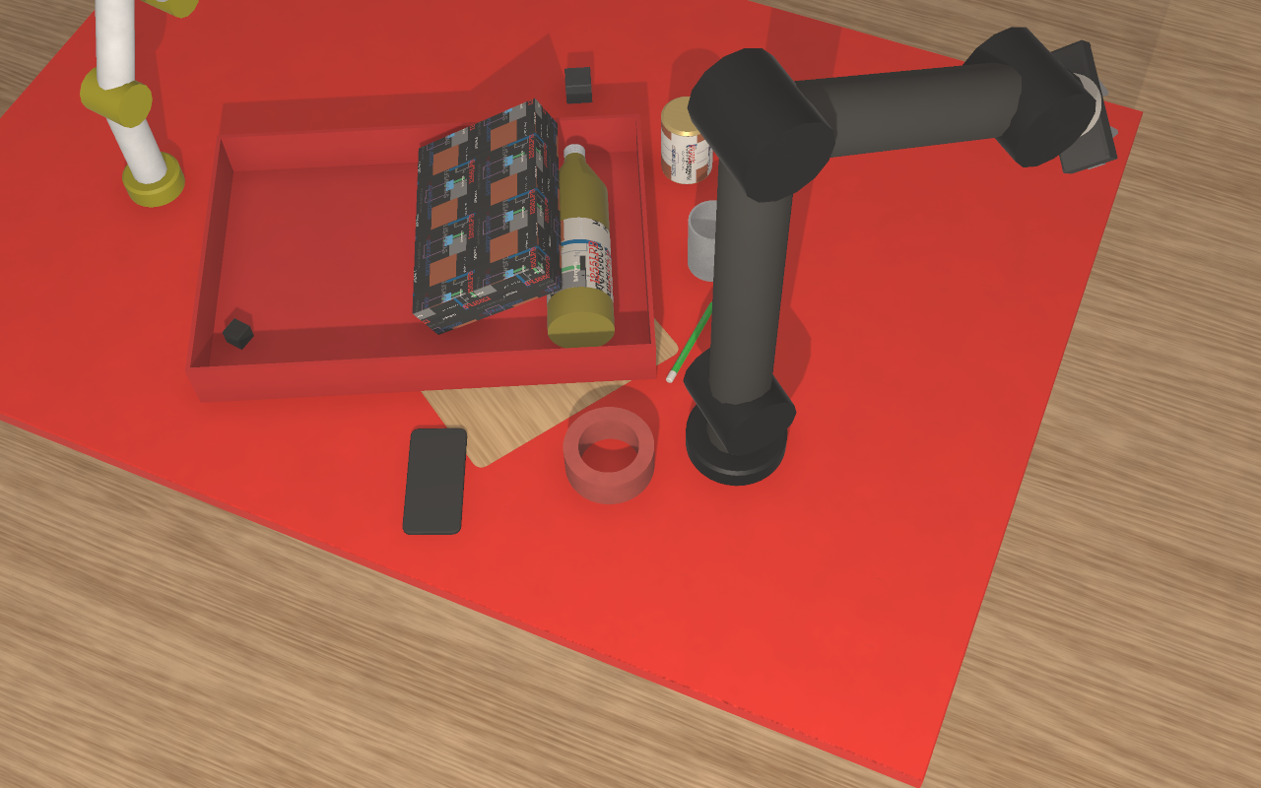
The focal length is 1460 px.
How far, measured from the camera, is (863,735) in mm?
1663

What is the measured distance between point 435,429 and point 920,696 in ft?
2.256

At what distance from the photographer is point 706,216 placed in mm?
1988

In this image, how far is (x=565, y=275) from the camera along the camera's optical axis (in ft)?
6.260

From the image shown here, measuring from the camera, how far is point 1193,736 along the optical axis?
228.3 cm

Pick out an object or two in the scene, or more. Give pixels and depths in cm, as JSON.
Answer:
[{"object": "can", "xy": [683, 145], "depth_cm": 202.4}, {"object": "block", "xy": [578, 85], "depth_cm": 215.4}]

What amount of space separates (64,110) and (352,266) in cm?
55.6

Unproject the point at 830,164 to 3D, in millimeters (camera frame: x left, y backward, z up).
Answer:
(-290, -2113, 333)

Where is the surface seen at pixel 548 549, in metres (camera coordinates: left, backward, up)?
(0.101, -1.796, -0.191)

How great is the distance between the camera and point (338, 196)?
209.7 centimetres

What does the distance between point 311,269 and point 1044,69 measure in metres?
1.041

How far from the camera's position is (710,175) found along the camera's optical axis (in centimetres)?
210.6

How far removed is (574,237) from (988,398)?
1.907ft

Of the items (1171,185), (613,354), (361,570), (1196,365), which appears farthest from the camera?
(1171,185)

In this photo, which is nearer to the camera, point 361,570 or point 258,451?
point 258,451

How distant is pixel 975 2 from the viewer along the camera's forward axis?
123.95 inches

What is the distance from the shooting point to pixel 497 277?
1.873m

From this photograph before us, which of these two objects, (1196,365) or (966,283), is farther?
(1196,365)
